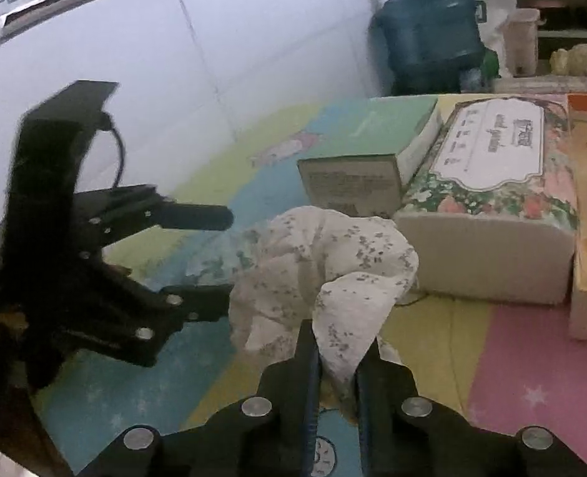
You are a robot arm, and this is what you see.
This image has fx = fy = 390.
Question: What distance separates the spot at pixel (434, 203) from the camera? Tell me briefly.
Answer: About 16.1cm.

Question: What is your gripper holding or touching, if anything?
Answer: It appears to be touching a crumpled, whitish speckled item.

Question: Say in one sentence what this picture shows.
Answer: A crumpled, pale speckled item sits at black gripper fingers on a colorful table surface, with boxes behind it.

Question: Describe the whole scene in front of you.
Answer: A crumpled, whitish speckled item is at the black gripper fingers, above a surface with blue, yellow and pink areas. Behind it are a box with a green top and a box with a floral top, and a large bluish container stands in the background. Another black mechanical part with finger-like pieces reaches in from the left.

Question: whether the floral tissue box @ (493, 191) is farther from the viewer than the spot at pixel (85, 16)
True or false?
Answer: false

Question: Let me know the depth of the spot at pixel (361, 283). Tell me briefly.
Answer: Roughly 11.8cm.

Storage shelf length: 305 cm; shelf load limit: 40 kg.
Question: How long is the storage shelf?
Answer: 305 cm

